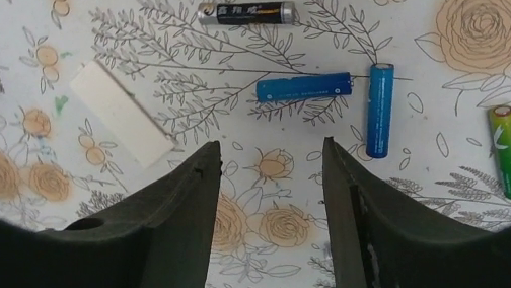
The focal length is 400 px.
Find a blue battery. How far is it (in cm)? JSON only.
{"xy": [381, 73], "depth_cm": 17.0}
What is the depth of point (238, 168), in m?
0.211
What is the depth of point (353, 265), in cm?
9.1
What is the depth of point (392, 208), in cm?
8.5
